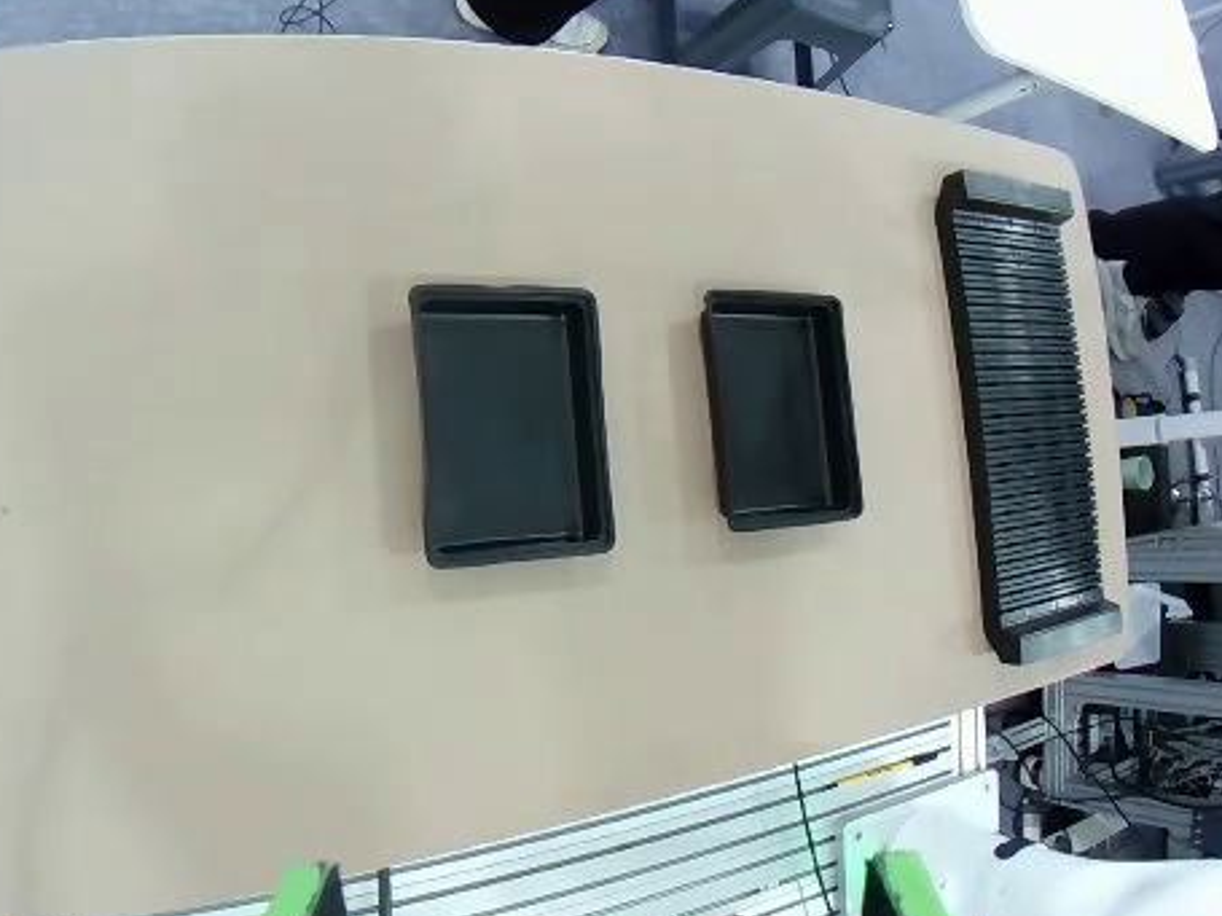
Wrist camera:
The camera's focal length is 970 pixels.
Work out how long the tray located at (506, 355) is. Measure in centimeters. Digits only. 18.9
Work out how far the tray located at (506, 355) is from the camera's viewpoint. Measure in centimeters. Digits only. 67.9
